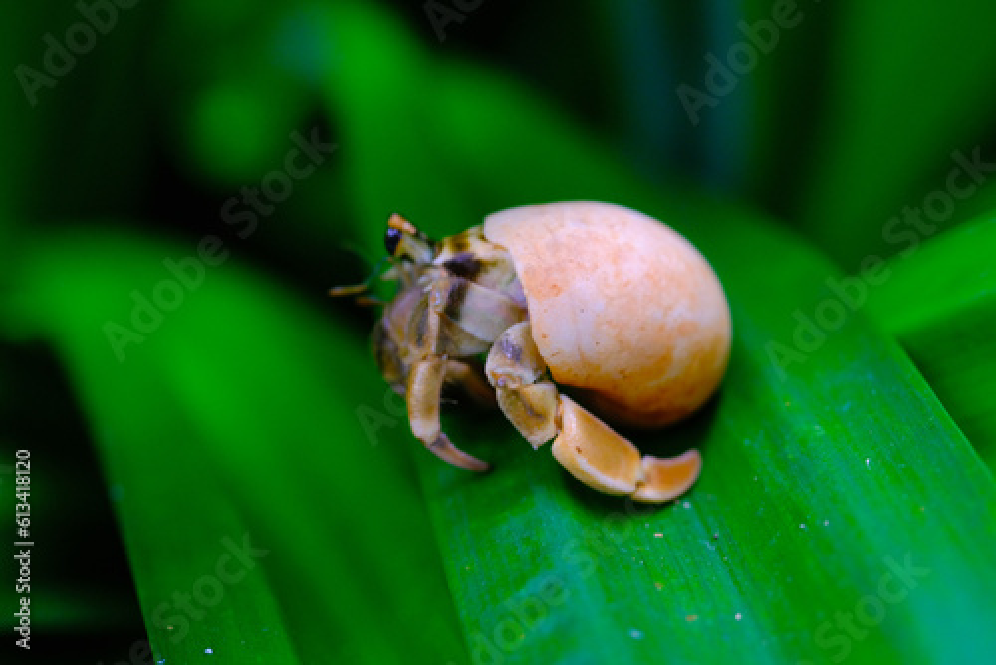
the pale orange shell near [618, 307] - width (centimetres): 1.4
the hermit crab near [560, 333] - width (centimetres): 1.9
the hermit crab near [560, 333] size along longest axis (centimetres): 3.0
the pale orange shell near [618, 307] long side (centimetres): 2.0
